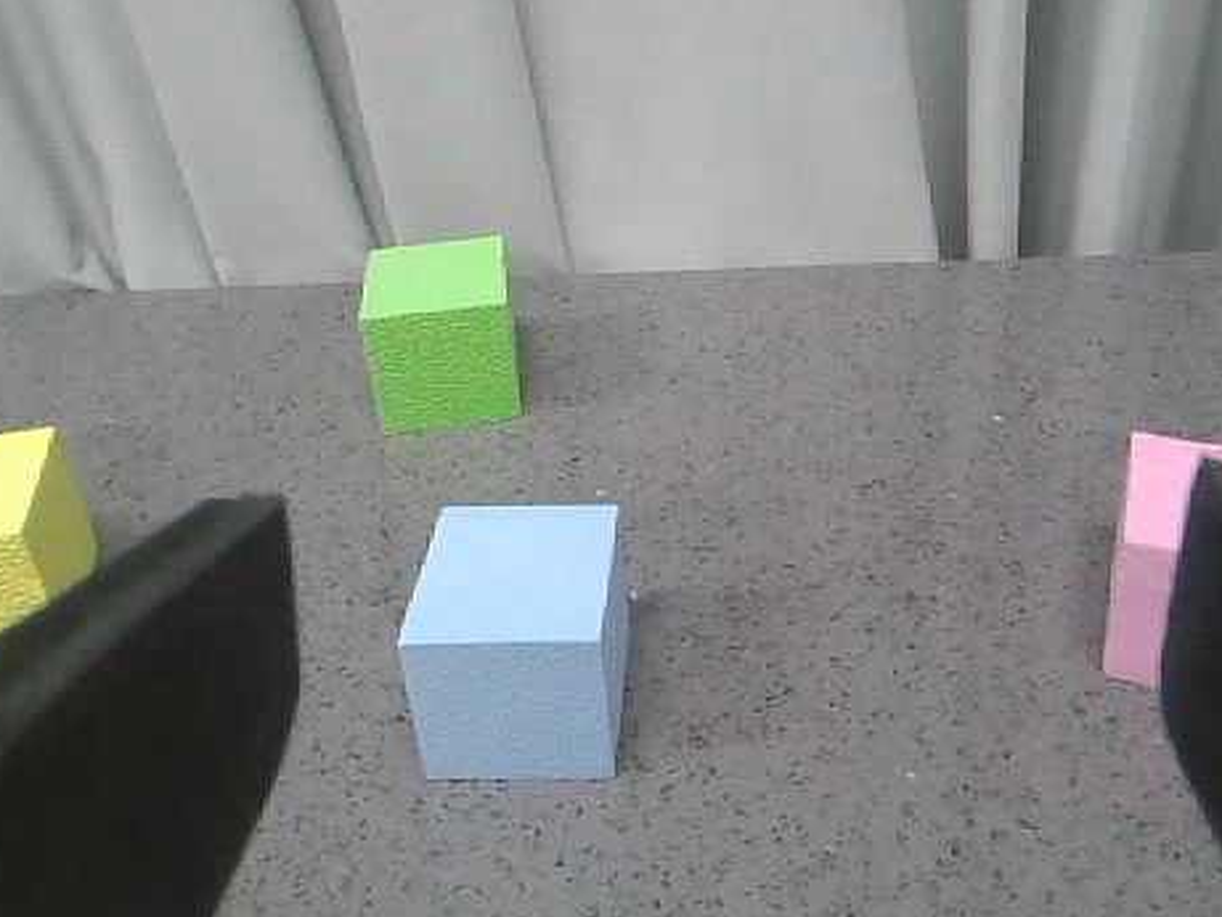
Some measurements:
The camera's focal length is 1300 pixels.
**Question:** If the screen darkens row by row starting at the top, which of the pink cube at pixel (1162, 462) or the green cube at pixel (438, 311) goes dark first?
**Answer:** the green cube

**Question:** Once the picture is given a quarter turn to the left, is the green cube at pixel (438, 311) positioned lower or higher than the pink cube at pixel (1162, 462)?
**Answer:** lower

**Question:** To slide the green cube at pixel (438, 311) away from the pink cube at pixel (1162, 462), which way should I push it, left or right, from the camera's view?
**Answer:** left

